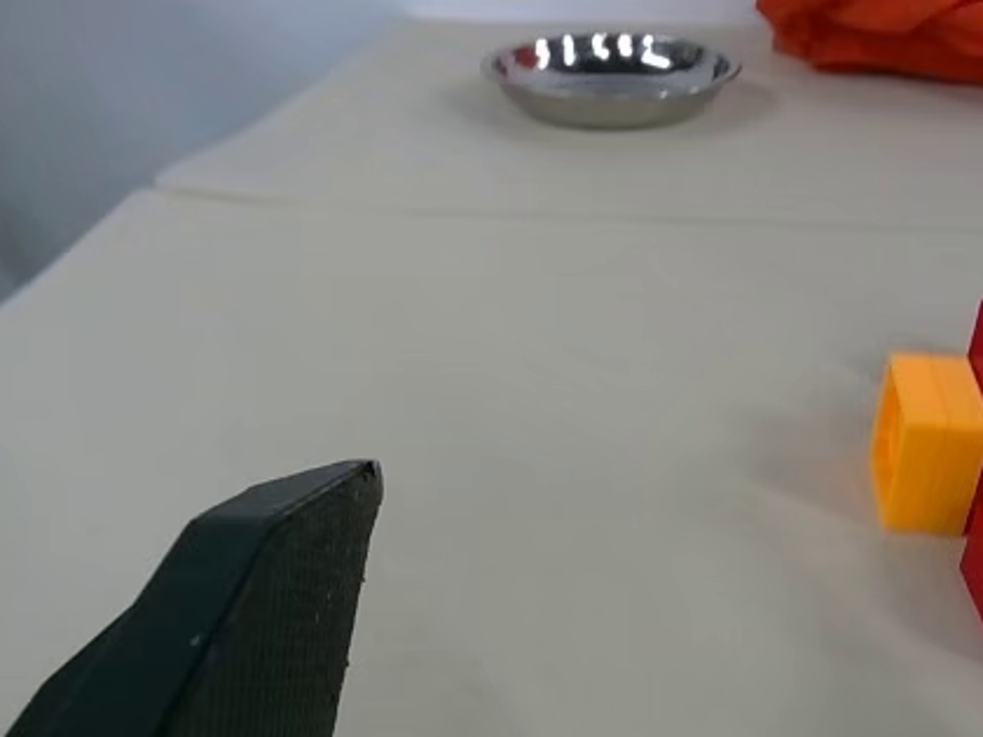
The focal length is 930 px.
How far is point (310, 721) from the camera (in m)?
0.080
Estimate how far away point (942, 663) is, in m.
0.173
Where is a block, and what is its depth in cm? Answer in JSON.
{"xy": [935, 429], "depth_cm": 20.1}
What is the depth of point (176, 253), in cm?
33.5
